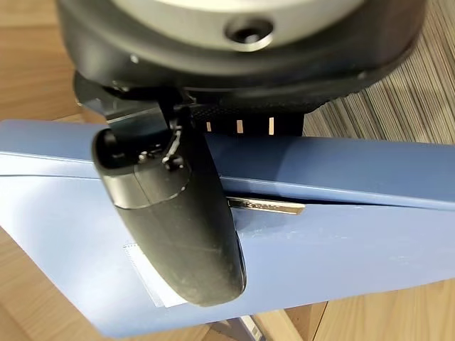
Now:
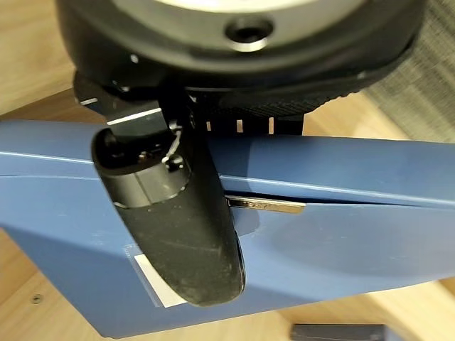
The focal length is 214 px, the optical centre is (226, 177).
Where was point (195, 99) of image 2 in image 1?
on the gripper
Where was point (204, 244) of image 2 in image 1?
on the gripper
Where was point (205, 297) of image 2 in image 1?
on the gripper
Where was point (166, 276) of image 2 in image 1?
on the gripper
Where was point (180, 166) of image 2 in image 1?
on the gripper
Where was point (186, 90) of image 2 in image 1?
on the gripper
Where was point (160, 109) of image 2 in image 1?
on the gripper
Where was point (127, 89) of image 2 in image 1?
on the gripper
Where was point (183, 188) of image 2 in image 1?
on the gripper
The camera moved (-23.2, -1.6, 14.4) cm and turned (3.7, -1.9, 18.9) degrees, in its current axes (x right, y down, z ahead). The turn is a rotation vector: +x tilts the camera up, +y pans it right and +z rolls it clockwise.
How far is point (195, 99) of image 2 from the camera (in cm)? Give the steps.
In image 1: it moves with the camera, so can't triangulate
Depth by eye ≈ 6.2 cm
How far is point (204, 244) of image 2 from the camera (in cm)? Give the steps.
In image 1: it moves with the camera, so can't triangulate
Depth by eye ≈ 7.3 cm
